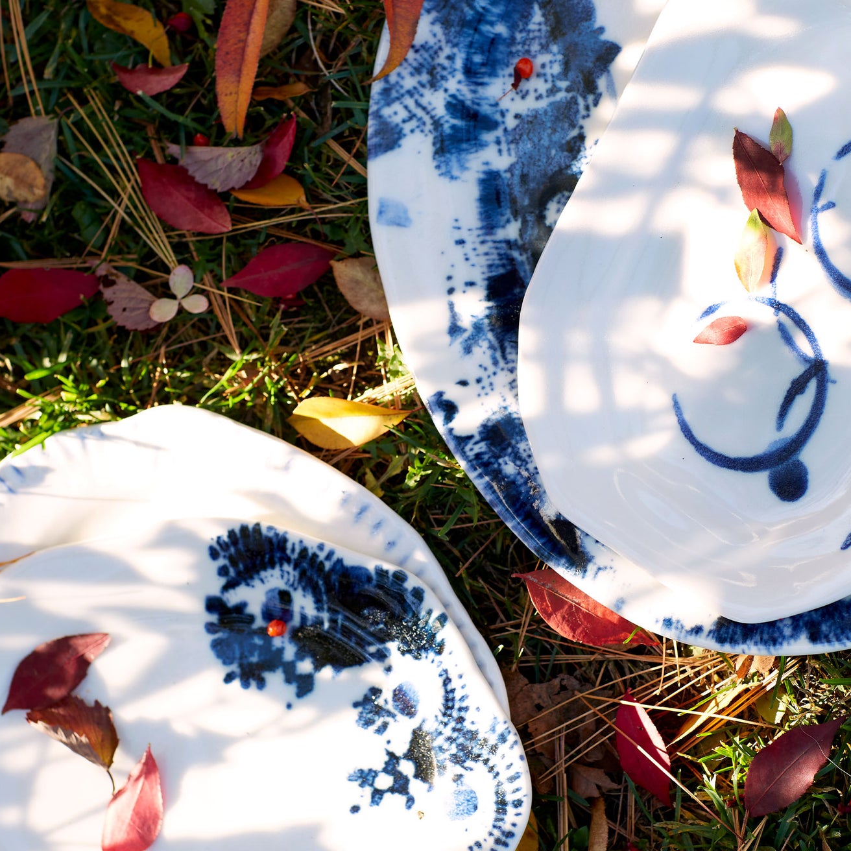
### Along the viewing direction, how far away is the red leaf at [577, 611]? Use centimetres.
Roughly 41.0 cm.

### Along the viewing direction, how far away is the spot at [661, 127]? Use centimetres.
Roughly 36.9 cm.

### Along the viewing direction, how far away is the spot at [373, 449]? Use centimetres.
Roughly 42.8 cm.

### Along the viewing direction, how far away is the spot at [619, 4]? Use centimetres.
Roughly 38.5 cm.

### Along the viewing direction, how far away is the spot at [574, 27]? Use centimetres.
Roughly 38.7 cm.

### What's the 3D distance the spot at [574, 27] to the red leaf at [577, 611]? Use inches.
Best guess: 8.7 in.

